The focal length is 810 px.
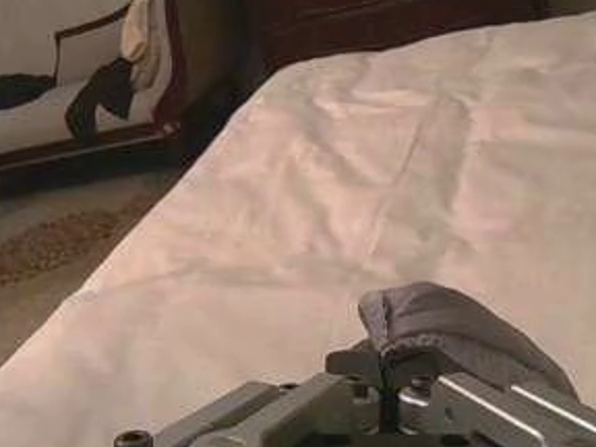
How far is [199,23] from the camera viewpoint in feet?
10.817

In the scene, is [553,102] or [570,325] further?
[553,102]

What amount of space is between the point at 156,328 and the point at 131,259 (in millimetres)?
216

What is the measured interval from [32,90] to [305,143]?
10.381 feet

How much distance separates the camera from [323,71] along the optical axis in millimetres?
1688

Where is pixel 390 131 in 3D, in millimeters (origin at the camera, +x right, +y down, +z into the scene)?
(144, -144, 1255)

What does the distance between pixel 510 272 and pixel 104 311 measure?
461 mm

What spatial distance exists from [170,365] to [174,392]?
4.3cm

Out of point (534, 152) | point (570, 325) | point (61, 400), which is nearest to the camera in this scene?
point (570, 325)

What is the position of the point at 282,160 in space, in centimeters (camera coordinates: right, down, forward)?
(-2.3, -10.1, 128.4)

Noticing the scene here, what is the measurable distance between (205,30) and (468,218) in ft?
8.699

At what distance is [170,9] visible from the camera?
311.2 centimetres

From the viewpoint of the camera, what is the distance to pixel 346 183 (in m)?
1.100

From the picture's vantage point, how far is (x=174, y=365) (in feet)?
2.650

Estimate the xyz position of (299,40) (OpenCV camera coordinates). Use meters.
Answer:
(0.006, -0.756, 3.308)

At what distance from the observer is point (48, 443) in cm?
75.8

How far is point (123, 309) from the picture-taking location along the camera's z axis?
3.078 feet

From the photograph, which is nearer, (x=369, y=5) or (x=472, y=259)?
(x=472, y=259)

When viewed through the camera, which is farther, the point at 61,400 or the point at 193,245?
the point at 193,245

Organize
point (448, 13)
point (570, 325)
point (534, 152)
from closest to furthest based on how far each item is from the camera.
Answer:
point (570, 325) < point (534, 152) < point (448, 13)

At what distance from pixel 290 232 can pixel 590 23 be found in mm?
827

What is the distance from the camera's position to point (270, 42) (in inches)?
131.85

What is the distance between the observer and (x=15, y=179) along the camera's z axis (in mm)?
4261
